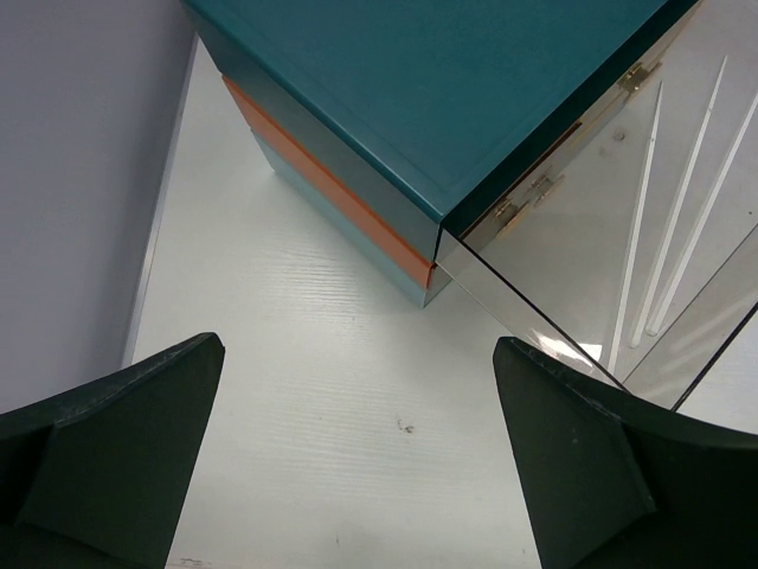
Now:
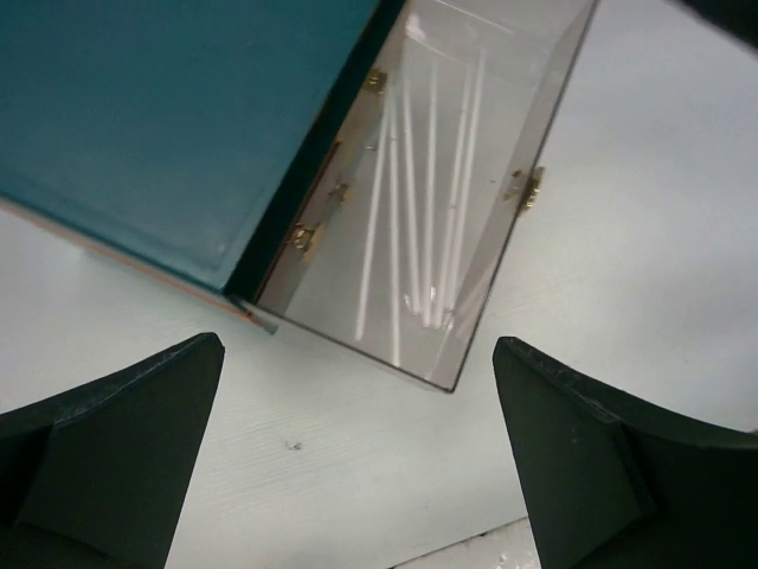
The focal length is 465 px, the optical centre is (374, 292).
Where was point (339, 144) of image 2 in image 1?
[579, 125]
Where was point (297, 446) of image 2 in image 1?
[409, 429]
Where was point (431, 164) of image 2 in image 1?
[645, 189]
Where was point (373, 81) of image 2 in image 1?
[630, 75]
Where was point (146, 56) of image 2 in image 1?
out of view
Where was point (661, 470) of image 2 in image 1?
on the gripper
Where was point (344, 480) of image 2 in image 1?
[444, 483]
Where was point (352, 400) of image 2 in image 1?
[480, 404]
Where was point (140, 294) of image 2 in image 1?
[310, 227]
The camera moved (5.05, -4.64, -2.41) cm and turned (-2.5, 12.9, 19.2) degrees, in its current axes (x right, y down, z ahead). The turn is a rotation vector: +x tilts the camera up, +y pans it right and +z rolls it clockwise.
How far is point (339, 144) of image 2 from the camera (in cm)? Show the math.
In image 1: (579, 125)
Lens distortion: small
Without the rotation = (579, 125) rotated by (2.5, -12.9, -19.2) degrees = (403, 73)
Parallax in y = 73 - 144 = -71 px
Pixels from centre = 73 - 292 = -219 px
Depth = (focal length * move down - pixels from centre * move ahead) / parallax = (465 * (-4.64) - (-219) * (-2.41)) / (-71) = (-2157.6 - 527.79) / (-71) = -2685.39 / (-71) = 37.8 cm
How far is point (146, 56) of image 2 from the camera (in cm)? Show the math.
In image 1: out of view, so can't triangulate
Depth by eye ≈ 28.3 cm
